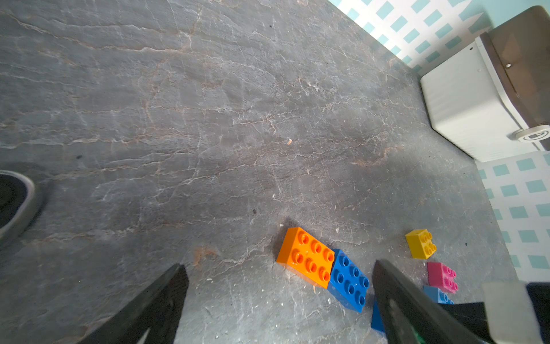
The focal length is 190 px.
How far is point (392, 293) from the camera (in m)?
0.075
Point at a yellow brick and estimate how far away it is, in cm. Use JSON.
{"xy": [420, 243], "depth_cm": 27.6}
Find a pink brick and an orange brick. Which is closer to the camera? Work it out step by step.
Pink brick: pixel (442, 275), depth: about 28.0 cm
Orange brick: pixel (306, 256), depth: about 17.1 cm
Compare the depths: 17.1 < 28.0
Closer to the camera: orange brick
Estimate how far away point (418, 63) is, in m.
0.595
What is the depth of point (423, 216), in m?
0.338
